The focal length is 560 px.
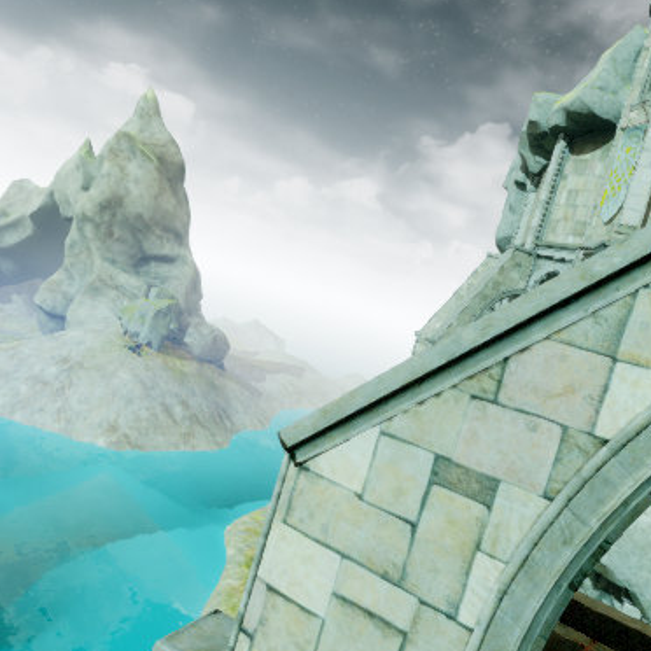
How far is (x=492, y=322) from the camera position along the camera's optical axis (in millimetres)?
4014

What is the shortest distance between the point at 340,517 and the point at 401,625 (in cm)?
92

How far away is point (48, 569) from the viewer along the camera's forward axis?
34244 mm

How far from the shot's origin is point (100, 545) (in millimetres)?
36841

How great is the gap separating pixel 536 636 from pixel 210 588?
29.4 meters

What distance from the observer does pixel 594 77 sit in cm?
2699

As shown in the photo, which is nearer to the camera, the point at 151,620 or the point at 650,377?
the point at 650,377

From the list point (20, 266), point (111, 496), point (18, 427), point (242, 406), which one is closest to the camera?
point (111, 496)

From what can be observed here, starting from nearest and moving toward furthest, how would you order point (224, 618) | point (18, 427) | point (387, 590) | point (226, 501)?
1. point (387, 590)
2. point (224, 618)
3. point (18, 427)
4. point (226, 501)

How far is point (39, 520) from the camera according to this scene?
123 feet

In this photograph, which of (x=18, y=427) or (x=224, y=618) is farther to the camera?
(x=18, y=427)

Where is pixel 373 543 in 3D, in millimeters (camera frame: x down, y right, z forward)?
(1725, 391, 4410)

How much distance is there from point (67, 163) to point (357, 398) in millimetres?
73108

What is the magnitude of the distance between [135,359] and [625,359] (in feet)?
172

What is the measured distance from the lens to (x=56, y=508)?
3918 cm

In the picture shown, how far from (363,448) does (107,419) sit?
152 feet

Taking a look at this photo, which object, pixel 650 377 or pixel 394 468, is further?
pixel 394 468

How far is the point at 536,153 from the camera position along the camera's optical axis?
1256 inches

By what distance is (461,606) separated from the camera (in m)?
4.04

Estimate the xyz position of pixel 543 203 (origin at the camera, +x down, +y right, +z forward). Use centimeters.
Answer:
(-643, 1159, 2916)

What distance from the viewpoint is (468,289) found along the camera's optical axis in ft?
113

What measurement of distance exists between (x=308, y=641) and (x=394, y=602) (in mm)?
870

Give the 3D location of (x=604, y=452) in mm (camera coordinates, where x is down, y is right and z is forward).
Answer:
(841, 1853, 3621)
